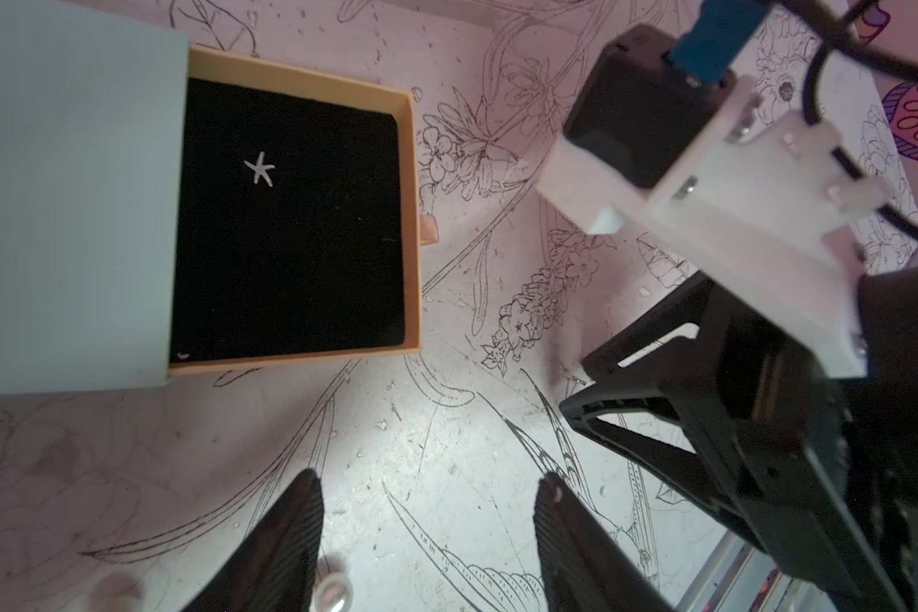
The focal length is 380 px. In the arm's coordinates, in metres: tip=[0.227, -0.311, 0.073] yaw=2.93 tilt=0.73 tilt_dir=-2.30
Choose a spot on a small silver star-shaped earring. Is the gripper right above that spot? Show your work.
Small silver star-shaped earring: pixel (259, 168)
Going straight down, the gripper lands at: (365, 434)
Error right in the image ≈ -0.045 m
Error up in the image ≈ 0.089 m
Image right, in the arm's axes = (cos(yaw), sin(yaw)) = (cos(2.93), sin(2.93)) = (-0.978, 0.210)
Image up, in the arm's axes = (-sin(yaw), cos(yaw)) = (-0.210, -0.978)
Move = error right * image right + error up * image up = -0.045 * (-0.978, 0.210) + 0.089 * (-0.210, -0.978) = (0.025, -0.096) m
New position = tip + move = (0.227, -0.311) + (0.025, -0.096) = (0.252, -0.407) m
Distance to move = sqrt(0.025^2 + (-0.096)^2) = 0.099 m
Lined up (within 0.02 m)? 0.099 >= 0.02, so no
